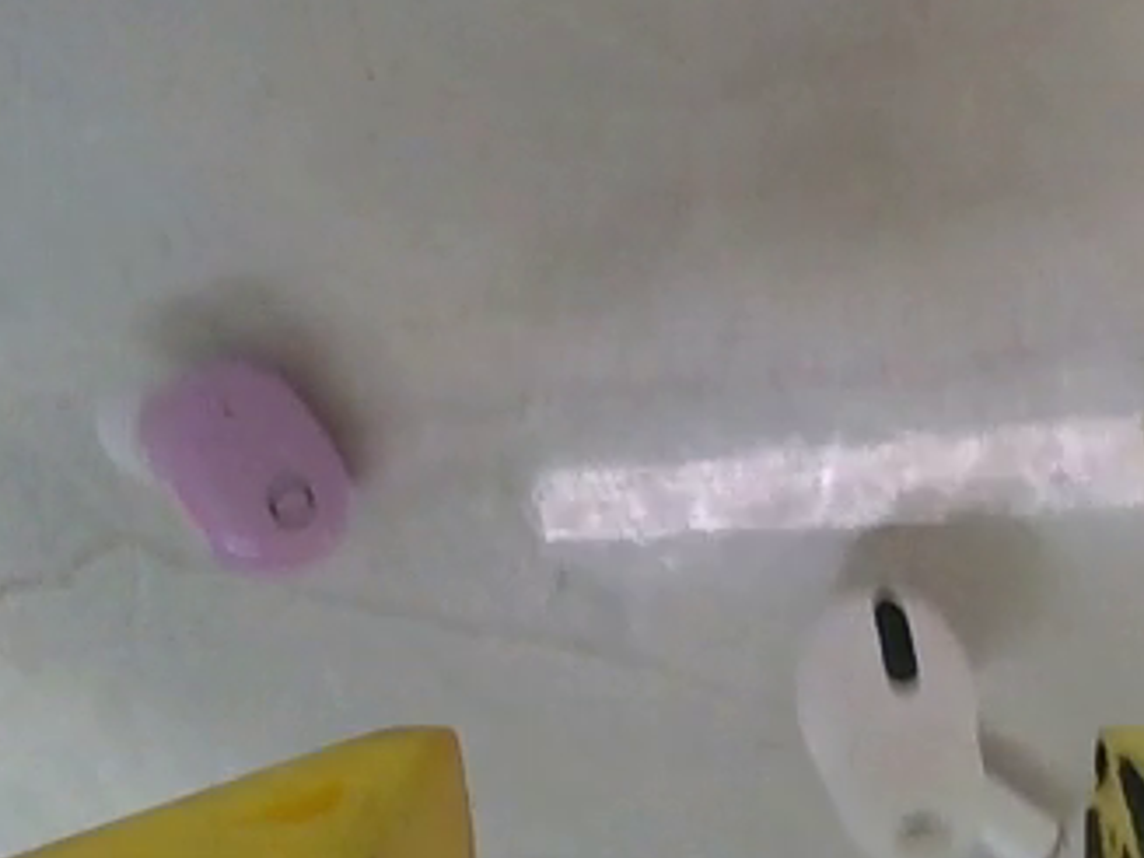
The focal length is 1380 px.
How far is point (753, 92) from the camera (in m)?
0.11
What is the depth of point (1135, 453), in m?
0.11
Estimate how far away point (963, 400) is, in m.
0.11
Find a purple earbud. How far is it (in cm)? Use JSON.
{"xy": [250, 460], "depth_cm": 12.6}
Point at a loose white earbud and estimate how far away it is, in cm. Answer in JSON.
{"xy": [893, 737], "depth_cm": 12.2}
